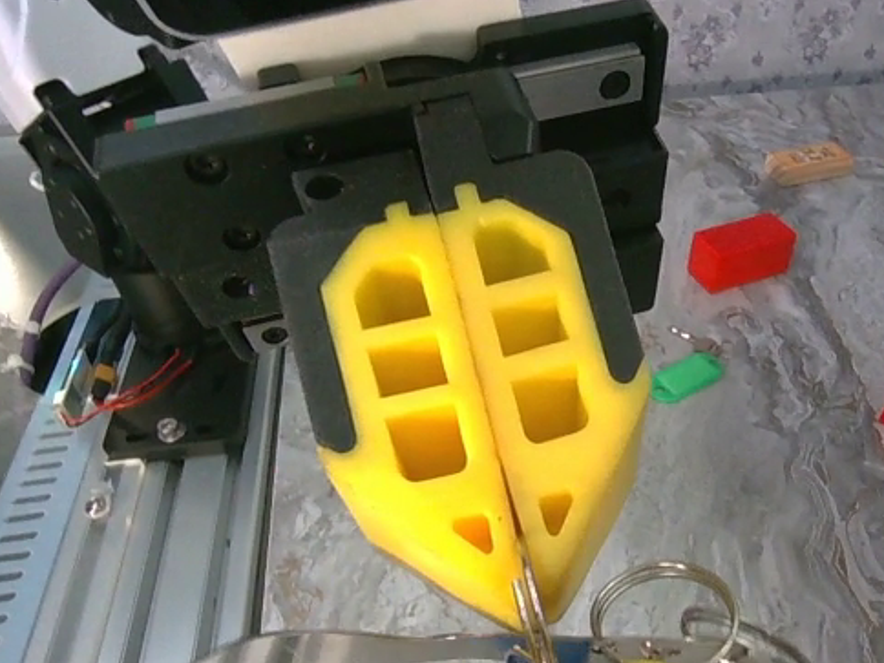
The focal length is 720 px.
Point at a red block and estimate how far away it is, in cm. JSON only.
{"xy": [736, 254], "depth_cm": 44.0}
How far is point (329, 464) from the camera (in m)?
0.101
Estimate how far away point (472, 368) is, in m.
0.104
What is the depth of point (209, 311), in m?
0.141
